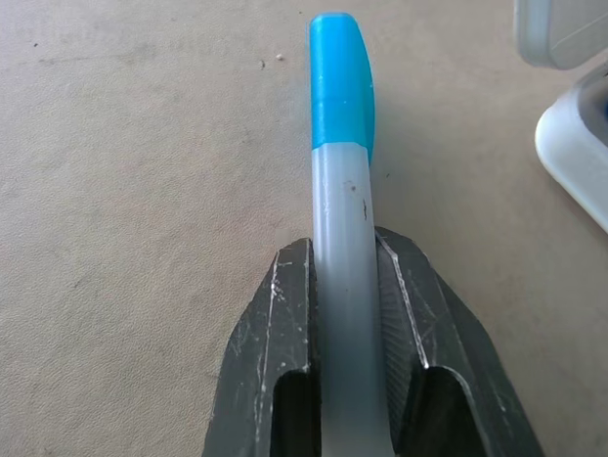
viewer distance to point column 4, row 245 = 10.4 cm
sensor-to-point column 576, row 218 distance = 11.2 cm
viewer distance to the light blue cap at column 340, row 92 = 10.3 cm
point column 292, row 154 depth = 12.0 cm
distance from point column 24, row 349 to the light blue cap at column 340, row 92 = 10.1 cm
